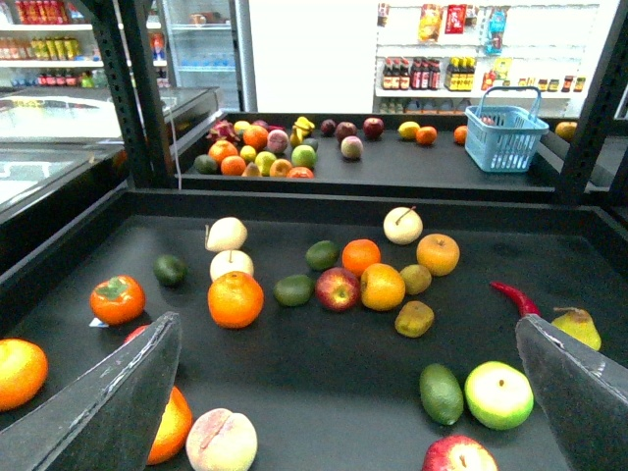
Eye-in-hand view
[INFO] closer to camera (the pale pear-like fruit vs the persimmon): persimmon
[INFO] the red apple seen at (339, 288) span across (millimetres): 79
[INFO] depth order the green apple seen at (500, 394) vs the red apple seen at (339, 288) - farther: red apple
